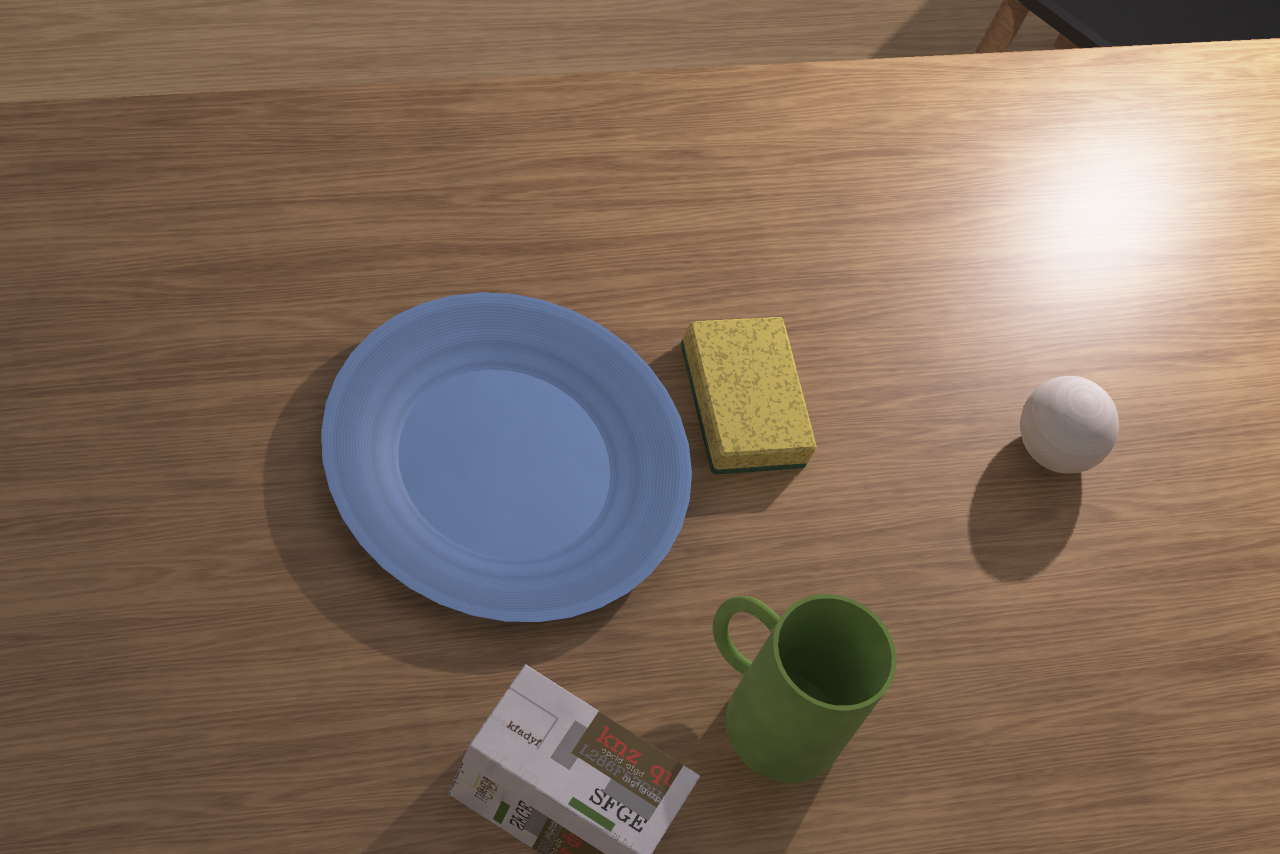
Input: From the camera, how far is the box near (x=568, y=775)?
A) 0.8 metres
B) 1.6 metres
Output: B
Input: Depth reading at the sponge near (x=747, y=395)?
A) 5.2 metres
B) 1.9 metres
C) 3.1 metres
D) 8.6 metres
Output: B
Input: If I drew a straight line from the ball near (x=1069, y=424) to the plate near (x=506, y=457), how long would it be?
A) 0.4 metres
B) 0.2 metres
Output: A
Input: How far does the camera sit from the plate near (x=506, y=457)?
A) 0.9 metres
B) 0.5 metres
C) 0.2 metres
D) 1.8 metres
Output: D
Input: If I'm looking through this camera, how far away is the point at (x=39, y=437)?
A) 1.8 metres
B) 1.0 metres
Output: A
